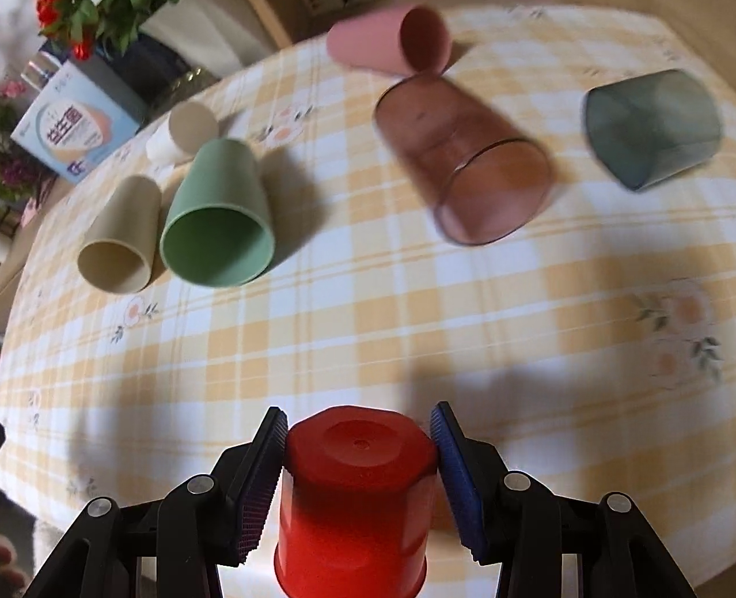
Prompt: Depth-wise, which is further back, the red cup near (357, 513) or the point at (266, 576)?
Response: The point at (266, 576)

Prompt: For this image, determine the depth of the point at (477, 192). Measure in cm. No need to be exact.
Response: 16 centimetres

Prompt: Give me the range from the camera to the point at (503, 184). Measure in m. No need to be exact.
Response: 0.16 metres

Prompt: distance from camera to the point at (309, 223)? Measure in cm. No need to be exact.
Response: 24 centimetres

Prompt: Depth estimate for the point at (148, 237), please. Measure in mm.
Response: 260 millimetres

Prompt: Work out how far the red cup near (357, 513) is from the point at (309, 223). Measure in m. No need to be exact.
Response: 0.20 metres

